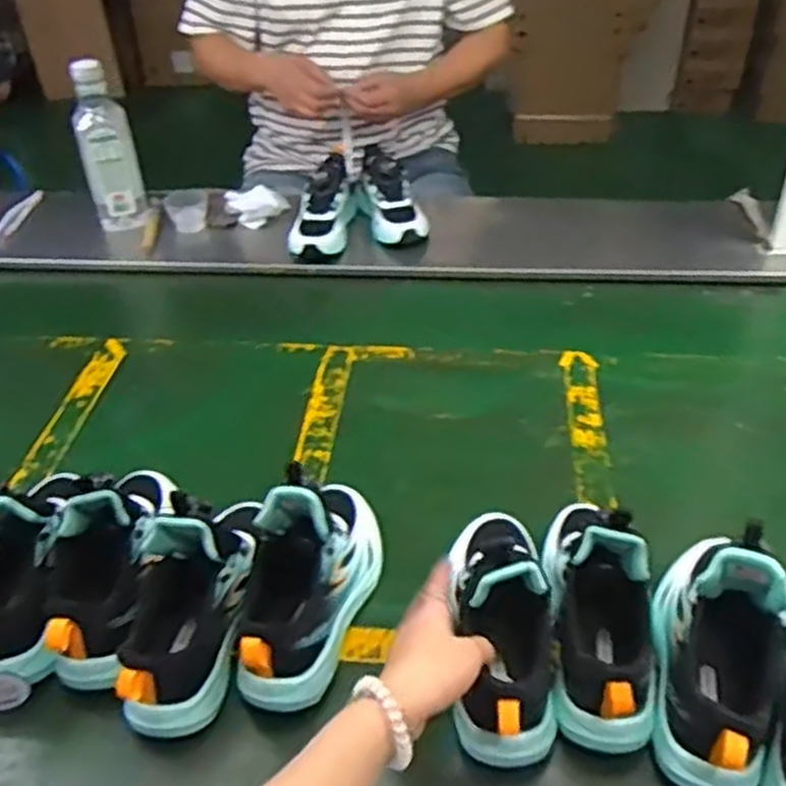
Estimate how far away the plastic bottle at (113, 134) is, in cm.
119.0
